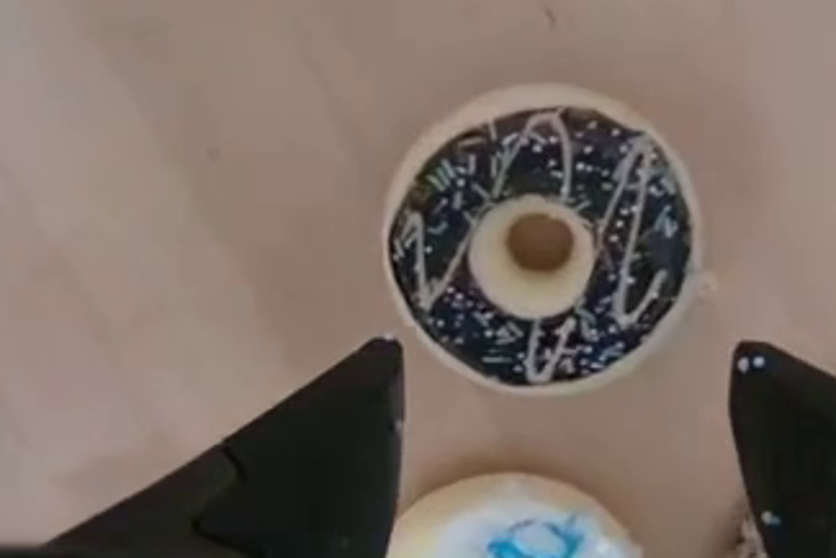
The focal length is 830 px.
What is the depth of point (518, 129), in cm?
20.3
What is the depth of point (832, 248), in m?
0.231
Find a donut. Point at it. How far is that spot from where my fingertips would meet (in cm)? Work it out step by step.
Where the fingertips would meet: pixel (580, 393), depth ≈ 10.9 cm
Donut: pixel (544, 248), depth ≈ 21.6 cm
Ahead = object depth − fingertip depth = 21.6 − 10.9 = 10.7 cm
Right of the fingertips ≈ 0.1 cm
Down from the fingertips ≈ -1.9 cm
Straight-line distance = √(ahead² + right² + down²) = √(10.7² + 0.1² + (-1.9)²) = 10.9 cm
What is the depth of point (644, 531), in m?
0.256
